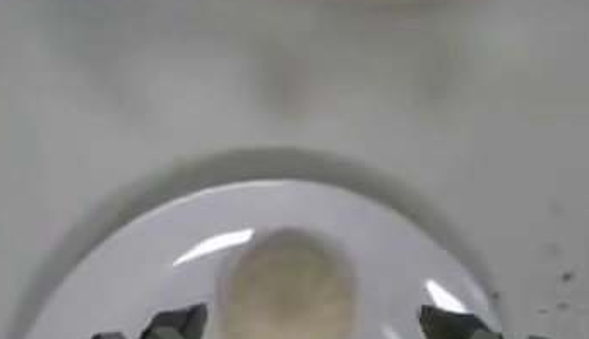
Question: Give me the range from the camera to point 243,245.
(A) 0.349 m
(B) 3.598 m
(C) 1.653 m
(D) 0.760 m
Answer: A

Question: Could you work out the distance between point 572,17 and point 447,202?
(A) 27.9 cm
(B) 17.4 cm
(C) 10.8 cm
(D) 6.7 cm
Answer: B

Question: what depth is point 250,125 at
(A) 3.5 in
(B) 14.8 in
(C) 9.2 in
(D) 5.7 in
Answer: B

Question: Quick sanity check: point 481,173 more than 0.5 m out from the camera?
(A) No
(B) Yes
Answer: A

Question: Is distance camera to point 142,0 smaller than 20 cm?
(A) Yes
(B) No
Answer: B

